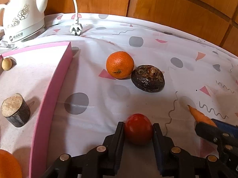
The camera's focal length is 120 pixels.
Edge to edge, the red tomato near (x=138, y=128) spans 25 mm.
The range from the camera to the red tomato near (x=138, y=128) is 103 mm.
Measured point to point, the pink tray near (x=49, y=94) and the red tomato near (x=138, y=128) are 93 mm apart.
